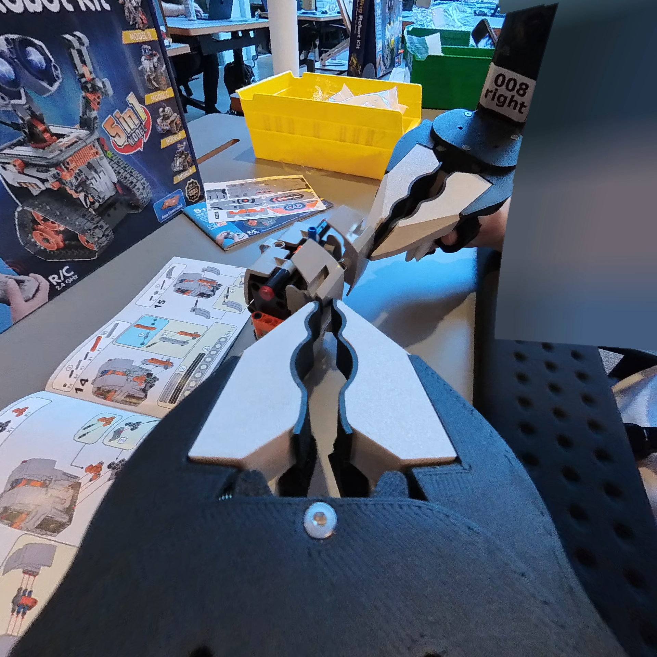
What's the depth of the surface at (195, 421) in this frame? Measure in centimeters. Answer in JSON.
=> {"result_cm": 7.3}
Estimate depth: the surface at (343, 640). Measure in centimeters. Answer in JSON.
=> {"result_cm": 3.8}
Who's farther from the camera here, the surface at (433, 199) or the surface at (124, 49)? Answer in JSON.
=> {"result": "surface at (124, 49)"}
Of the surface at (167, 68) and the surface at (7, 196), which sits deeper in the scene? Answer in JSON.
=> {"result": "surface at (167, 68)"}
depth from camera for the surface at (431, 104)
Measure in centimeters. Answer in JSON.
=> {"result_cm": 73.2}
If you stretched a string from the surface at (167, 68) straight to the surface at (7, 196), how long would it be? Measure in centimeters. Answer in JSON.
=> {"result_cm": 22.2}
